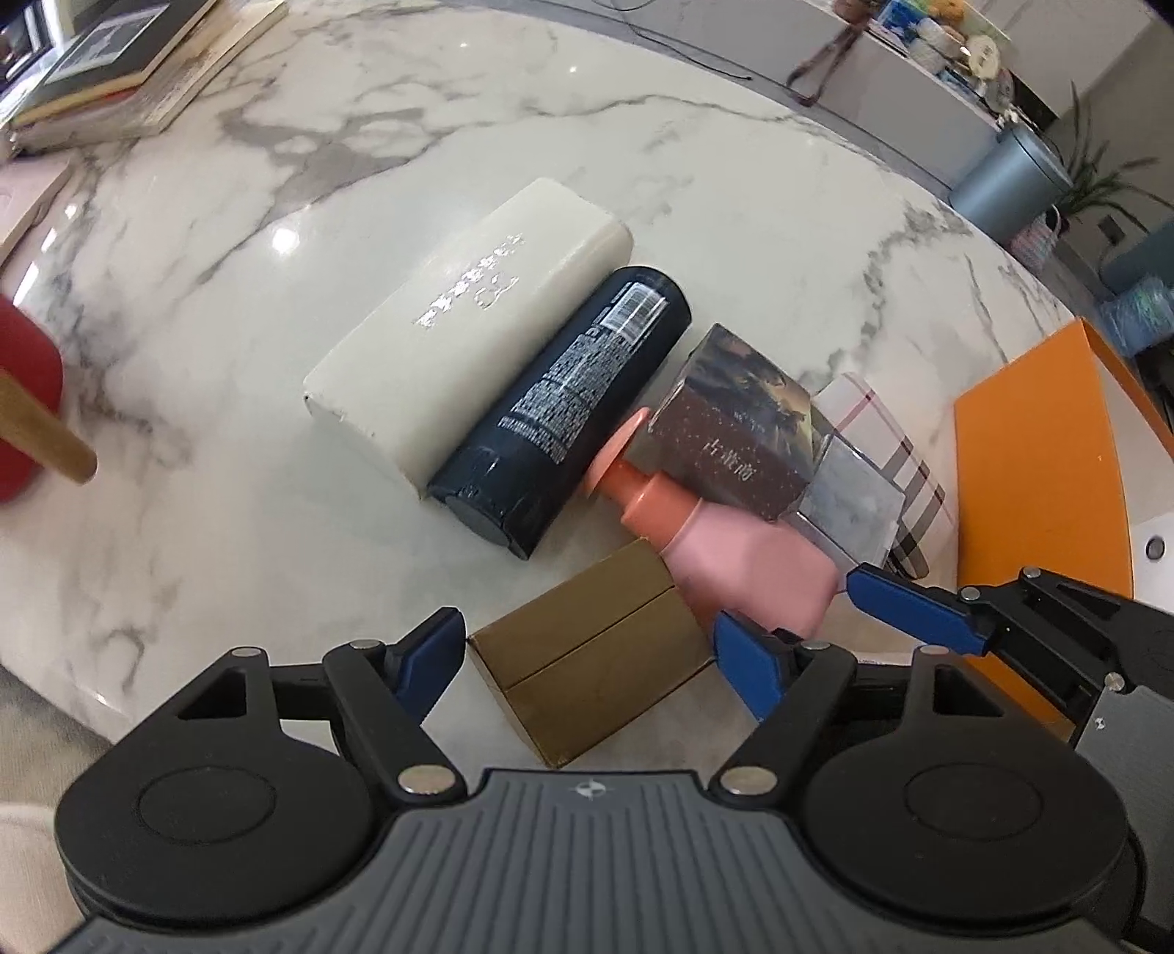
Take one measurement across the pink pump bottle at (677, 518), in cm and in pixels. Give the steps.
Physical size ≈ 10.0 cm
Edges: (598, 453), (814, 631)
Size in pixels = √((814 − 598)² + (631 − 453)²) = 280 px
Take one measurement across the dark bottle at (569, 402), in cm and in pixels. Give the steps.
Physical size ≈ 4.0 cm
Edges: (523, 371), (612, 432)
Size in pixels = √((612 − 523)² + (432 − 371)²) = 108 px
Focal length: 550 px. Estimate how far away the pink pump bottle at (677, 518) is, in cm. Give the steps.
Depth = focal length × physical size ÷ size in pixels = 550 × 10.0 ÷ 280 = 19.6 cm
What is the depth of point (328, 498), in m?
0.19
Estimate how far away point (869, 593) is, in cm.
17.9
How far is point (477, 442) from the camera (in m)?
0.19
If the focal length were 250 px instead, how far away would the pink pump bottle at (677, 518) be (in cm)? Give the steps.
Depth = focal length × physical size ÷ size in pixels = 250 × 10.0 ÷ 280 = 8.9 cm
